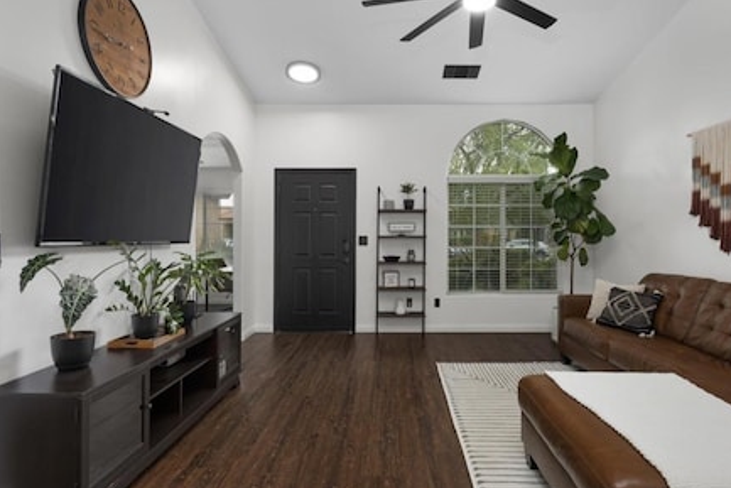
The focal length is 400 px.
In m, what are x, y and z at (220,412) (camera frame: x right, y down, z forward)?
(-1.00, 1.18, 2.98)

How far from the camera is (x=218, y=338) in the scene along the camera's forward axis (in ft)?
10.2

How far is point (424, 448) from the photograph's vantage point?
7.74 ft

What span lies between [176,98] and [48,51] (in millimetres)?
1240

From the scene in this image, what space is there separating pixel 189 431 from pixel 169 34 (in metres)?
2.97

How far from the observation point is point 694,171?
3.24 meters

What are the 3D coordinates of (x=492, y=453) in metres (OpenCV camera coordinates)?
(0.73, 1.18, 2.26)

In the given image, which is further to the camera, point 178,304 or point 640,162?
point 640,162

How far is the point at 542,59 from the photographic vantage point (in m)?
4.18

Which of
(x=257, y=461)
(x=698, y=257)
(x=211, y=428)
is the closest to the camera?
(x=257, y=461)

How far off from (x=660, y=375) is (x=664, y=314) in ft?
4.43

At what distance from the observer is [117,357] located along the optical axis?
238 cm

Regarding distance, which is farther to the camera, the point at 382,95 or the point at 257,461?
the point at 382,95

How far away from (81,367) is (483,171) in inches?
182

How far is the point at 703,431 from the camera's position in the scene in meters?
1.41

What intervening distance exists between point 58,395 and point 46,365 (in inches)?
22.8

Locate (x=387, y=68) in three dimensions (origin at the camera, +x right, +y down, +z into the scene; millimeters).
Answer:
(273, -1981, 4502)

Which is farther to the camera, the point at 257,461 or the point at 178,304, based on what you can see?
the point at 178,304

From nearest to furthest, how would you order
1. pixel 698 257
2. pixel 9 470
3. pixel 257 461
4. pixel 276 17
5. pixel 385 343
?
pixel 9 470 < pixel 257 461 < pixel 698 257 < pixel 276 17 < pixel 385 343

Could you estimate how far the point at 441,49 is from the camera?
4148 mm

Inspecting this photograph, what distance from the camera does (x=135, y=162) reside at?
264 centimetres

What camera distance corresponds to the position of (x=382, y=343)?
4.74 m

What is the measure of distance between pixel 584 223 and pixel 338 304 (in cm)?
315
